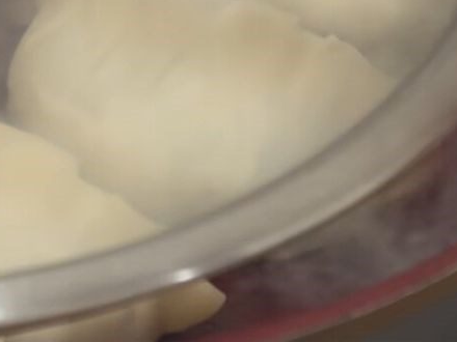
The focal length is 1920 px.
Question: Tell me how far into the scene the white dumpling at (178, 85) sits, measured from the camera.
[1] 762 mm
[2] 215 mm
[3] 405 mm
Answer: 3

